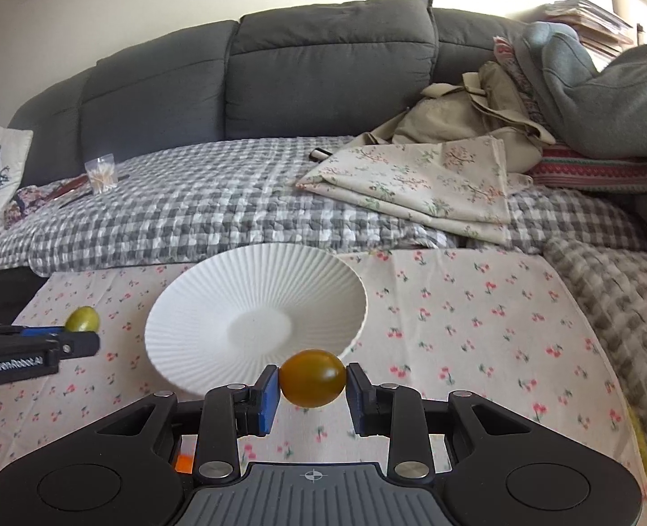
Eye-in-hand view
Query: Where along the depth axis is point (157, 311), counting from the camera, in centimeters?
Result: Estimated at 30.8 centimeters.
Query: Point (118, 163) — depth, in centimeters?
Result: 86.6 centimeters from the camera.
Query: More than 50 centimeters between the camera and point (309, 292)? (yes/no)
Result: no
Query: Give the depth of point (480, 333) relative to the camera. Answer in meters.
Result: About 0.298 meters from the camera.
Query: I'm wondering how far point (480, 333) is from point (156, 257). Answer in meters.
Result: I get 0.431 meters.
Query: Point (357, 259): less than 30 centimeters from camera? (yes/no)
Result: no
